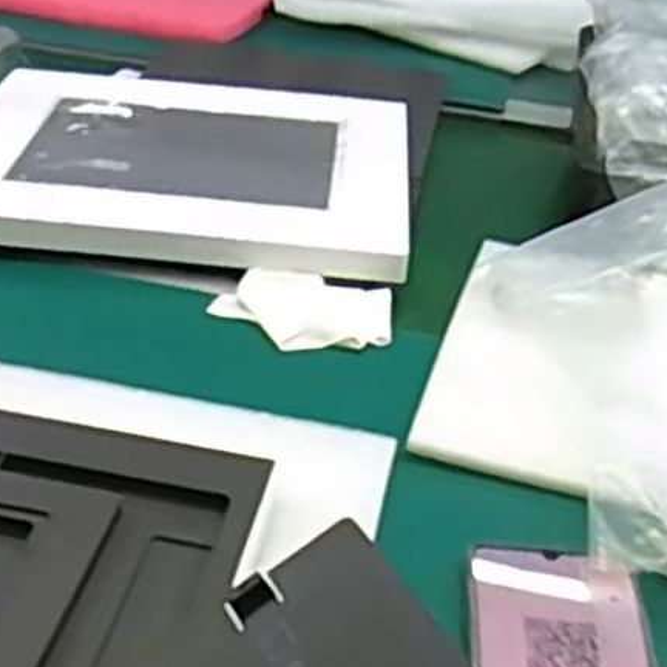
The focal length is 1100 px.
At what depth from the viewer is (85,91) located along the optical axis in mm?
834

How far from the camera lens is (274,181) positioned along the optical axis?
72.0cm

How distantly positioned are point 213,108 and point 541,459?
1.396 feet

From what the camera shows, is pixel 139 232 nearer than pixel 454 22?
Yes

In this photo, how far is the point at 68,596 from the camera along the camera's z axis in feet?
1.337

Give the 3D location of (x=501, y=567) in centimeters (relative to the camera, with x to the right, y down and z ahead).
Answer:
(7.0, 9.8, 45.6)

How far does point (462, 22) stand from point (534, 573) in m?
0.735

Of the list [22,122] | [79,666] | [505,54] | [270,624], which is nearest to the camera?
[270,624]

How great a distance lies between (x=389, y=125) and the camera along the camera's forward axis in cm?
81.0

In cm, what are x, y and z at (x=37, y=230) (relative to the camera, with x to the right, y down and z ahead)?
(-17.7, -6.1, 65.7)

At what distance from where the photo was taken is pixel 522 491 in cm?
50.5

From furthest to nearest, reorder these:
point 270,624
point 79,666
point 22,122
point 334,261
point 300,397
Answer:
1. point 22,122
2. point 334,261
3. point 300,397
4. point 79,666
5. point 270,624

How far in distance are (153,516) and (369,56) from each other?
0.666m

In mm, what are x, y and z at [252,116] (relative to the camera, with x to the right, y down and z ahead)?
(-59, -158, 811)

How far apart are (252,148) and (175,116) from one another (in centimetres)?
8.2

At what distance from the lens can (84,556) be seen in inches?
16.72

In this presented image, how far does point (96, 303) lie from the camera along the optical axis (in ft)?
2.084

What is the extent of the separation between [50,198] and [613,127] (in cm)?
35.5

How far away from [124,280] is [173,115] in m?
0.212

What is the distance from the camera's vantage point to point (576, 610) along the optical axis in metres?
0.440

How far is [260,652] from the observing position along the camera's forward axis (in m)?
0.336

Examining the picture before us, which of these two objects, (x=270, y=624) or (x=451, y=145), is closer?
(x=270, y=624)

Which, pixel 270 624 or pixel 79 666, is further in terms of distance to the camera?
pixel 79 666
